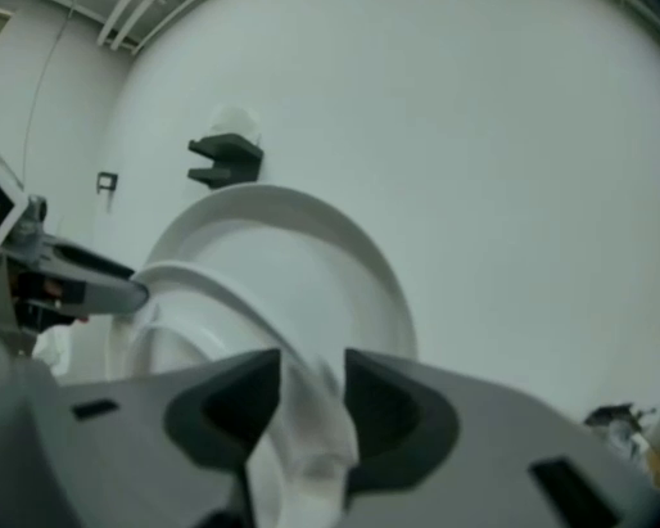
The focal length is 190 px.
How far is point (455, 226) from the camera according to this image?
288 millimetres

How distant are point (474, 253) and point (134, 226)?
111.5cm

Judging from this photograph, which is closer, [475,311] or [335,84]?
[475,311]

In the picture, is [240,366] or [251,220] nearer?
[240,366]

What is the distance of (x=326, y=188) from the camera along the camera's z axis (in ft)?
1.12

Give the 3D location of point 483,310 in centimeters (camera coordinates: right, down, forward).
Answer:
(25.7, 7.8, 28.0)

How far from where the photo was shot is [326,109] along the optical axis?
13.05 inches

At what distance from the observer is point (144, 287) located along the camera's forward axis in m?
0.13

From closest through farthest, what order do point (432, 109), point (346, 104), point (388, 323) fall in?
point (388, 323) → point (432, 109) → point (346, 104)

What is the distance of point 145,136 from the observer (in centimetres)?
55.5

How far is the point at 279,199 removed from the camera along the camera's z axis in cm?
17.4

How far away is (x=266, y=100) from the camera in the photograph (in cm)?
36.9

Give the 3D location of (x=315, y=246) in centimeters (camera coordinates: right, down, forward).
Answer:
(-1.4, -1.7, 18.1)

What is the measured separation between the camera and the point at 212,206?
0.604 feet

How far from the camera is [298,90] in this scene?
344 mm

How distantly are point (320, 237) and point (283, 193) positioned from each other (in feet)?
0.18

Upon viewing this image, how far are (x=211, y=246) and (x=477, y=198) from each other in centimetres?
40.2

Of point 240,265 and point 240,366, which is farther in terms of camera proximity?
point 240,265

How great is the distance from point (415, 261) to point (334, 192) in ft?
0.61

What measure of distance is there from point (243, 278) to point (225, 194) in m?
0.09

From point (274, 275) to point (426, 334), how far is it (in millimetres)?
273

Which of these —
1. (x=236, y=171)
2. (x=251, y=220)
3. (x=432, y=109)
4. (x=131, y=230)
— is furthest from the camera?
(x=131, y=230)

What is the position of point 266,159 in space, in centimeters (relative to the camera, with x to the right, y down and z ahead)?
(-13.6, -23.0, 37.6)
